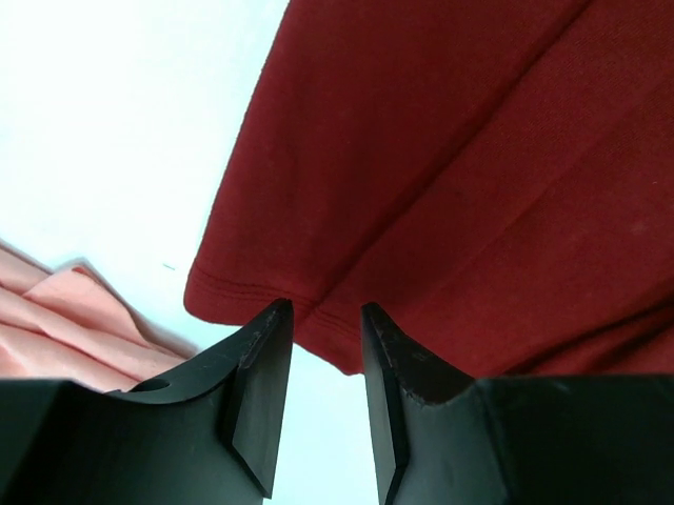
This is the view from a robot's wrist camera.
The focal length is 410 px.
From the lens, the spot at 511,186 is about 0.122 metres away.
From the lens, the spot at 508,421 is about 0.031 metres away.
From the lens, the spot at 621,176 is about 0.116 metres away.
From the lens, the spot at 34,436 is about 0.031 metres away.
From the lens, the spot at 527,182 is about 0.120 metres away.
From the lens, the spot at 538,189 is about 0.121 metres away.
